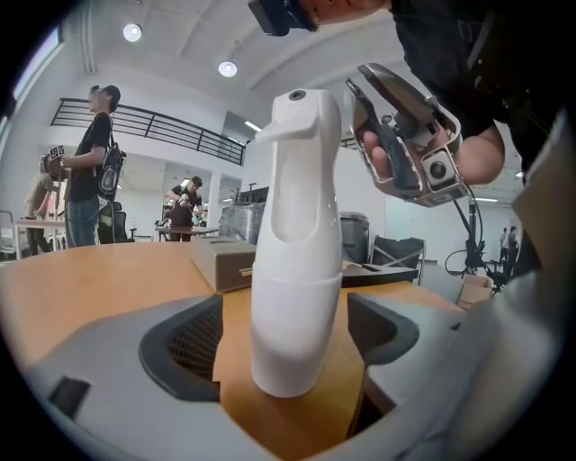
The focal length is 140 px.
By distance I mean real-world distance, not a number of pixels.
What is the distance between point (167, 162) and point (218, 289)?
6062mm

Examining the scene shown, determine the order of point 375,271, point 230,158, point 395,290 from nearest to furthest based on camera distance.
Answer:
point 395,290 < point 375,271 < point 230,158

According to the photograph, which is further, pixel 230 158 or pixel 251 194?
pixel 230 158

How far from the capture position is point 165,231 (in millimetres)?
1664

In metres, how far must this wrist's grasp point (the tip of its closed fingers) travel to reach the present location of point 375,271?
0.512

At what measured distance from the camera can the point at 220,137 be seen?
5084 millimetres

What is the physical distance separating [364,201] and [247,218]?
253.7cm

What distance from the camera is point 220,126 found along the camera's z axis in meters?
5.031

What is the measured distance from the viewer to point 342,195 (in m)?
3.119

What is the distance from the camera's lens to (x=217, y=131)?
4.986 m

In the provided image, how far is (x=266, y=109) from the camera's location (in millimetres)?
6299

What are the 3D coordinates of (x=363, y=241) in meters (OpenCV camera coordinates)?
(1.223, 0.228, 2.035)

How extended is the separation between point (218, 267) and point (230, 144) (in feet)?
23.442

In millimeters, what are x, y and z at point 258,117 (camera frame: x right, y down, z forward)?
(-1622, -6140, 6219)

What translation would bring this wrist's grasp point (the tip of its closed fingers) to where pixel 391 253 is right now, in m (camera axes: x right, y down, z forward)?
(1.445, 0.306, 1.497)

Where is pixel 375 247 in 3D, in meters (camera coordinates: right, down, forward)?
(1.274, 0.282, 1.758)

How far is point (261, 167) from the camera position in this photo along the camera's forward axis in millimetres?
5017

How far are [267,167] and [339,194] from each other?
296.9 centimetres

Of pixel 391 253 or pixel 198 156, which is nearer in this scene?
pixel 391 253

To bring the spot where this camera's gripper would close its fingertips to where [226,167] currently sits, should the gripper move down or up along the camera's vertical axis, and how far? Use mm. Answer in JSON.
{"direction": "up", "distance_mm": 2739}

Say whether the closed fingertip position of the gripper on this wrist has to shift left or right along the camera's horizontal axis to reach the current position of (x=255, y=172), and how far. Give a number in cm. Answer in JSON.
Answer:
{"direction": "left", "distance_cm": 136.0}

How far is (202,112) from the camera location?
4265mm

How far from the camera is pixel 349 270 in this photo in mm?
455

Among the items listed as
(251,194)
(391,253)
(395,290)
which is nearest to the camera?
(395,290)

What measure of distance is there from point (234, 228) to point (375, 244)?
80.52 inches

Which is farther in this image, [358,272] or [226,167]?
[226,167]

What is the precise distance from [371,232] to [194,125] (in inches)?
285.58
